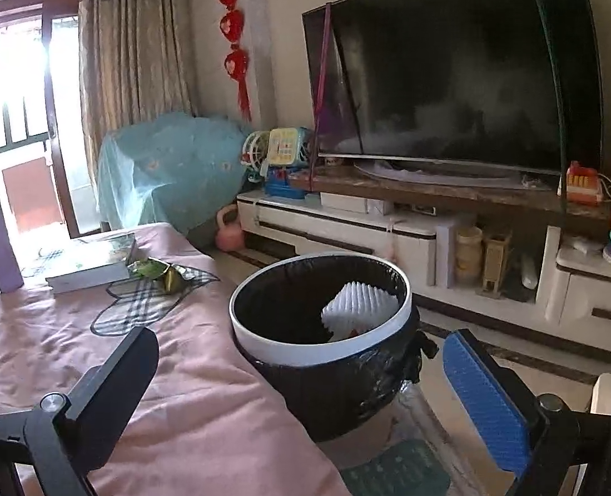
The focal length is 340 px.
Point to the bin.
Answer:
[319, 339]

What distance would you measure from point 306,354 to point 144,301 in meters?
0.267

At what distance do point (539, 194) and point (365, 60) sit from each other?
0.853 m

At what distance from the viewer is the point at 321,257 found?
0.463 m

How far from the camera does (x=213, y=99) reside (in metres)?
2.361

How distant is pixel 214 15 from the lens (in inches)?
79.83

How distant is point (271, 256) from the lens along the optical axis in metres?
1.793

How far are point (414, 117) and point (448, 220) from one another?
41.8 cm

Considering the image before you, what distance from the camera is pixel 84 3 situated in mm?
1633

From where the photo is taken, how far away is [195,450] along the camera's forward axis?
21.1 centimetres

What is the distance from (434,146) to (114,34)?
93.68 inches

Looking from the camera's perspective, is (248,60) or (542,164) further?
(248,60)

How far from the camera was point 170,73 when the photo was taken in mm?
2323

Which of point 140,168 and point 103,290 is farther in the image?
point 140,168

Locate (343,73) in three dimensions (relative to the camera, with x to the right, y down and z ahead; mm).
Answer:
(167, -750, 1336)

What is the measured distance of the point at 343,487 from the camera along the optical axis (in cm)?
19.3

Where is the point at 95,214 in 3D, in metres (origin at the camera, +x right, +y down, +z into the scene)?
(-1.631, -0.243, 2.301)

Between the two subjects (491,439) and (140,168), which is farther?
(140,168)
